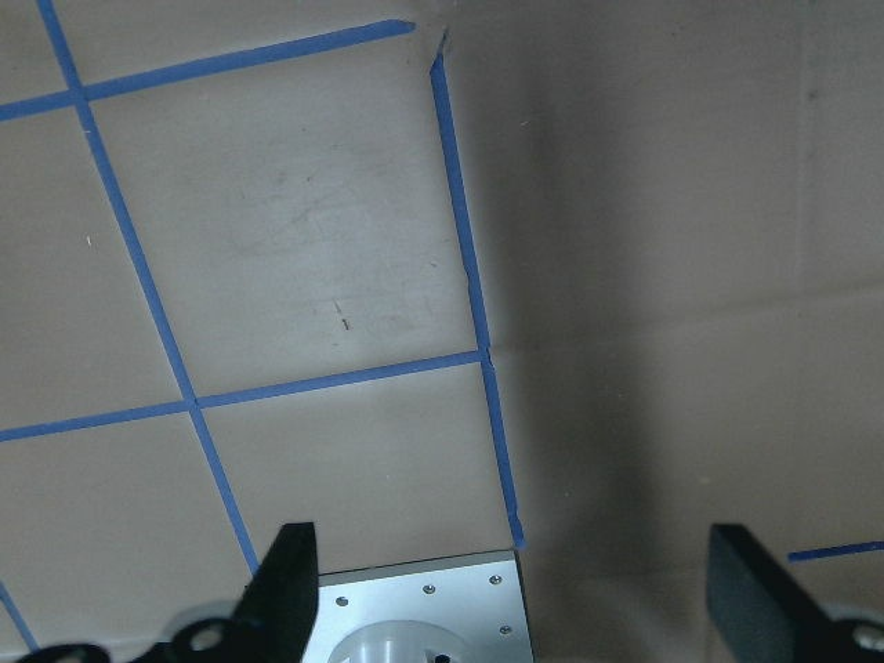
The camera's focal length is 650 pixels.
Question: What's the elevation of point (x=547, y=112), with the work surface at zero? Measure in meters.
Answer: About 0.00 meters.

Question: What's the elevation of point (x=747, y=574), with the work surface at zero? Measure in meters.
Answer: About 0.37 meters.

